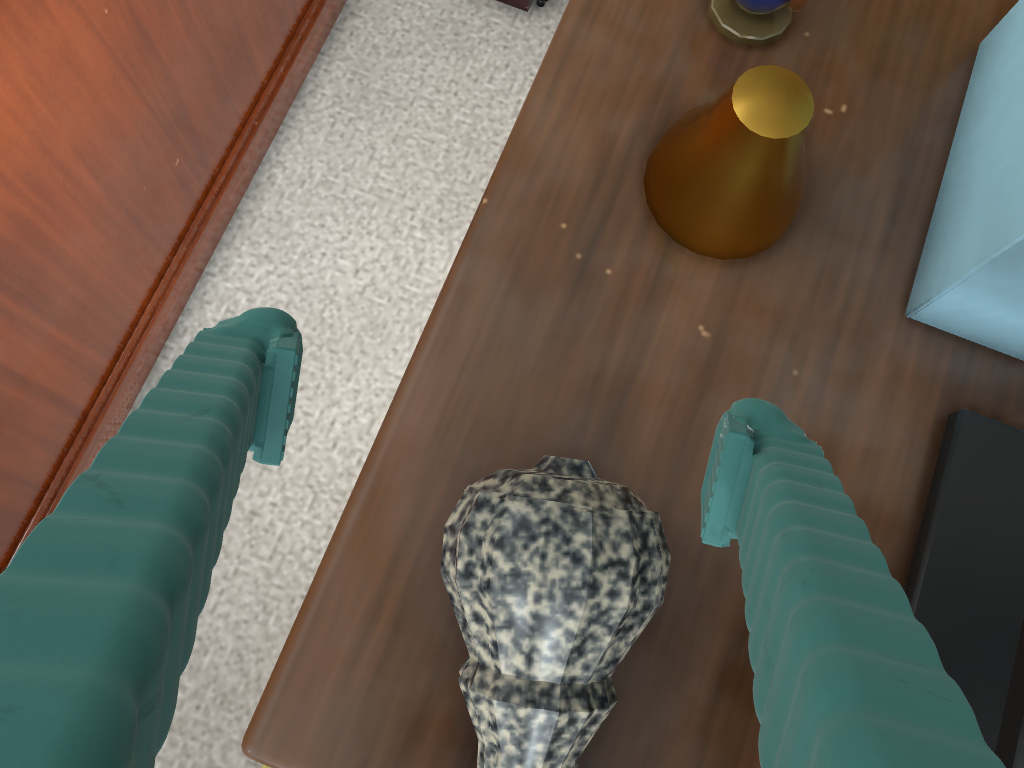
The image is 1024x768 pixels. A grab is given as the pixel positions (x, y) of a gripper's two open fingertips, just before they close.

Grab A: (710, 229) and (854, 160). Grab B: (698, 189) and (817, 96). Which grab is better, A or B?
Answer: B

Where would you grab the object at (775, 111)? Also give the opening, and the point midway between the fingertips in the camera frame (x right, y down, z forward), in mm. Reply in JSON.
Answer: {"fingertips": [[688, 102], [816, 140]], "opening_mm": 68, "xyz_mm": [122, -133, 435]}

